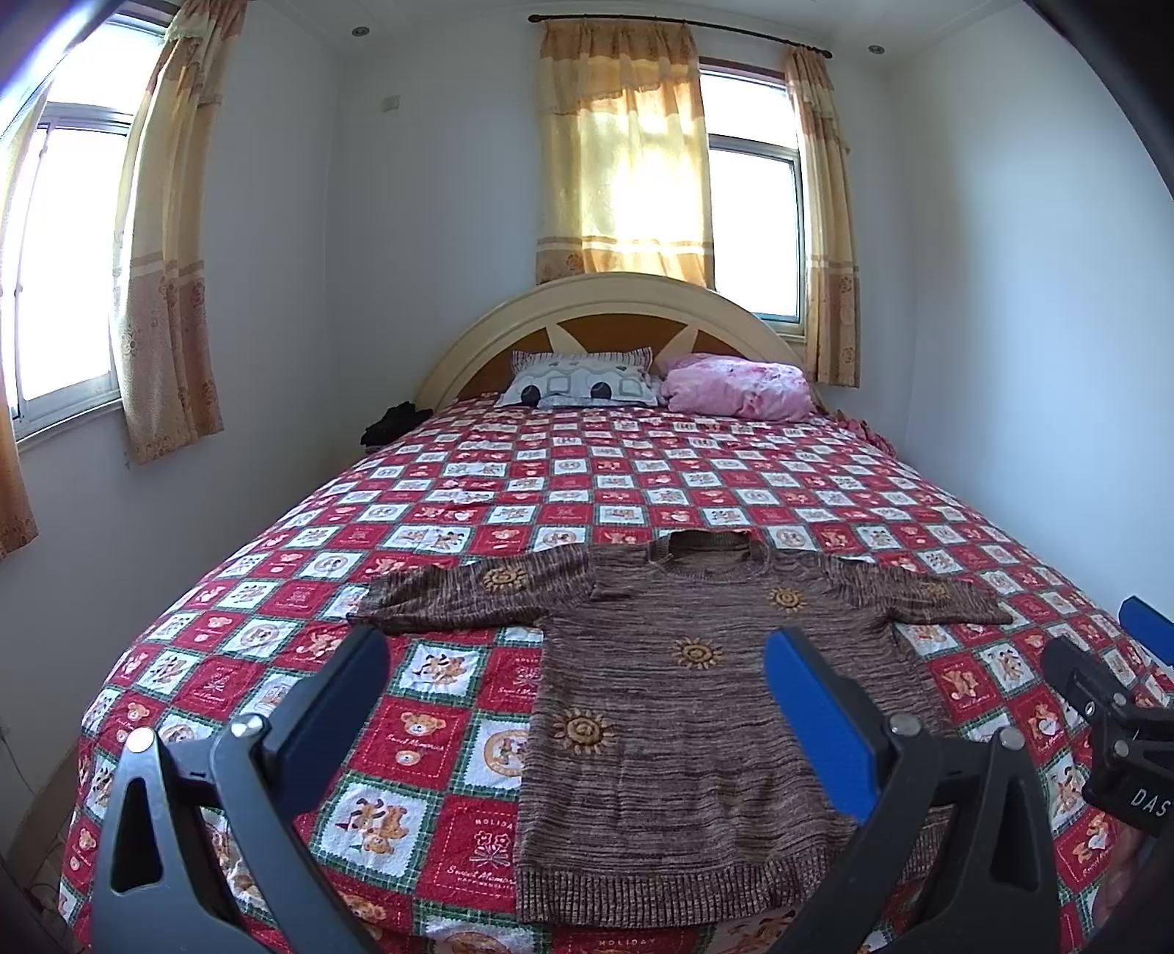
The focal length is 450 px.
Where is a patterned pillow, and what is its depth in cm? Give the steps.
Location: (560, 379)
Opposite edges: (512, 382), (651, 379)
Apparent span = sqrt((651 - 512)**2 + (382 - 379)**2) = 139 px
Actual span ~ 55.4 cm
Depth = focal length * actual span / apparent span = 450 * 55.4 / 139 = 179.4 cm
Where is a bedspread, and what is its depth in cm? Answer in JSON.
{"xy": [413, 829], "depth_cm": 25.4}
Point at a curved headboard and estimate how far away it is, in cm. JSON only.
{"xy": [613, 310], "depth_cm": 185.3}
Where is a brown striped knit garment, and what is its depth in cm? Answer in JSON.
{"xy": [674, 803], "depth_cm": 27.8}
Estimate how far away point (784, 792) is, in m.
0.27
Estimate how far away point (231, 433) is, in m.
1.31
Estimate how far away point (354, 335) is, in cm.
199.7
